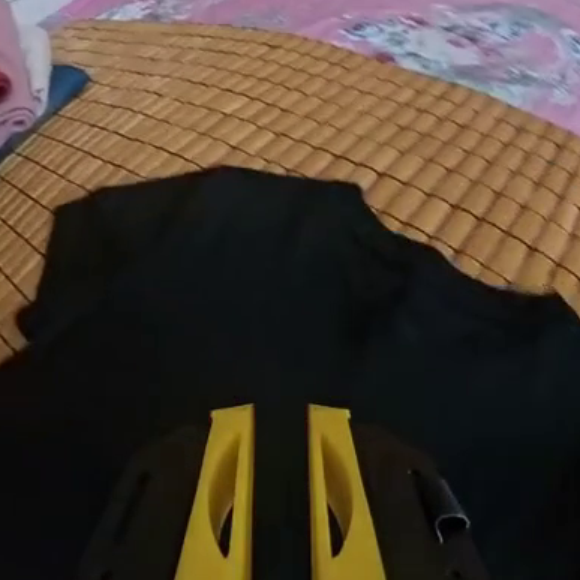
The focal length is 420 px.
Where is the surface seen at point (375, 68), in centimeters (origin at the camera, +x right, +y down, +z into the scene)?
(10.5, -28.7, 50.9)

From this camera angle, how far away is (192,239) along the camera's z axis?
1.171 feet

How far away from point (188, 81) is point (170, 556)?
585 millimetres

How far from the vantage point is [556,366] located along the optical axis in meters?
0.255

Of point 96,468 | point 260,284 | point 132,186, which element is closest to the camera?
point 96,468

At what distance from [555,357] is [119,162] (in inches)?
17.94

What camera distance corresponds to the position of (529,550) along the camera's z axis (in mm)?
193

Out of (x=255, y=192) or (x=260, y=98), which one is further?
(x=260, y=98)

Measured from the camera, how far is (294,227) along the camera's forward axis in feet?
1.152

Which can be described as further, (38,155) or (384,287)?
(38,155)

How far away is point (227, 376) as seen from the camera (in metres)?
0.282

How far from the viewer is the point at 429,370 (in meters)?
0.268

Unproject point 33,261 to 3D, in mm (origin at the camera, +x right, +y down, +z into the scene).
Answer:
(-255, -42, 385)

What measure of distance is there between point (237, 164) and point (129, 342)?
0.208 metres

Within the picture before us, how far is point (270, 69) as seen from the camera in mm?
523

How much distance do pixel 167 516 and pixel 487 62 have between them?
0.636m

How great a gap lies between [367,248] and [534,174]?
0.195m

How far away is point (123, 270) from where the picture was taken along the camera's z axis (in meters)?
0.350

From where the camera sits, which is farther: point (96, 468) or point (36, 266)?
point (36, 266)

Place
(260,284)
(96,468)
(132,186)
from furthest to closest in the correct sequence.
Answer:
1. (132,186)
2. (260,284)
3. (96,468)

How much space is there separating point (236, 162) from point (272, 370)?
231 millimetres

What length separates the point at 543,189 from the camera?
358 mm

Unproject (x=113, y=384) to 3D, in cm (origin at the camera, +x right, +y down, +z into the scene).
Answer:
(-13.0, 6.4, 28.6)
